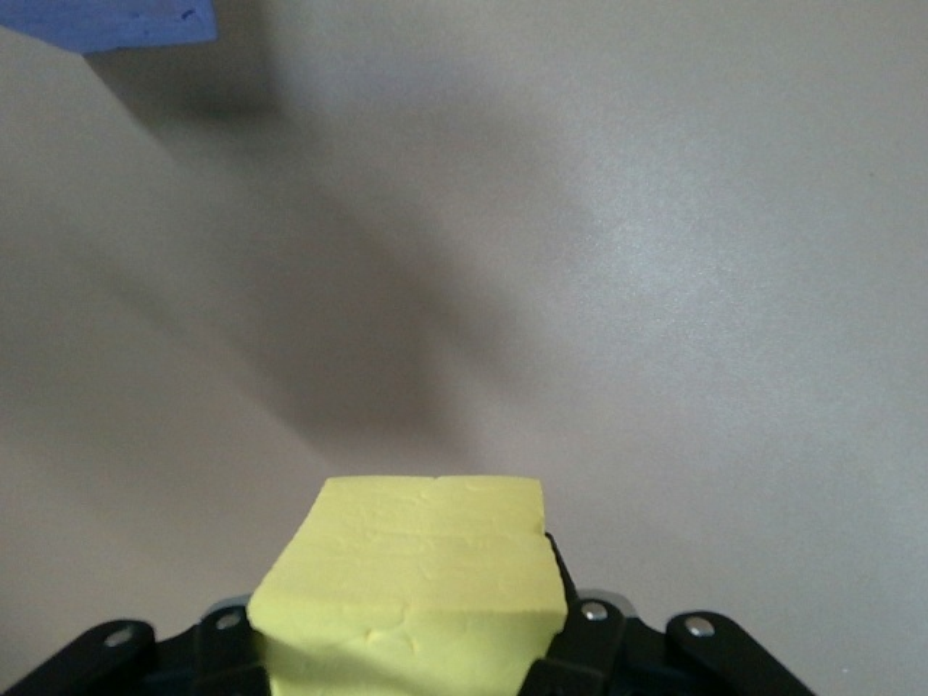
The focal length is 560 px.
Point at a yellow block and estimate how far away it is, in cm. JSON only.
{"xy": [413, 586], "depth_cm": 11.1}
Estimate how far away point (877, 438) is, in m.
0.243
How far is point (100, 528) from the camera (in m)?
0.285
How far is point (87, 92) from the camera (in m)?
0.222
